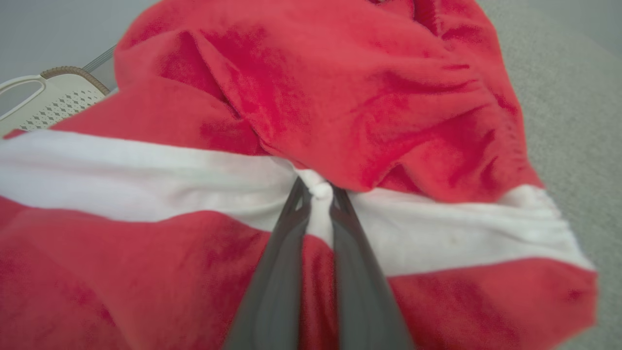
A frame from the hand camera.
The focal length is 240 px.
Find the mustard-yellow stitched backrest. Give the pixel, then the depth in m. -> I don't see a mustard-yellow stitched backrest.
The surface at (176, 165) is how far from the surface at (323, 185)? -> 0.057 metres
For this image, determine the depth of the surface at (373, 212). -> 0.089 metres
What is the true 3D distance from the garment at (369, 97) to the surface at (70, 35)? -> 0.628 metres
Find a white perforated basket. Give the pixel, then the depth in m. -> (48, 97), 0.420 metres
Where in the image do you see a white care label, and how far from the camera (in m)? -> The camera can't see the white care label from here.
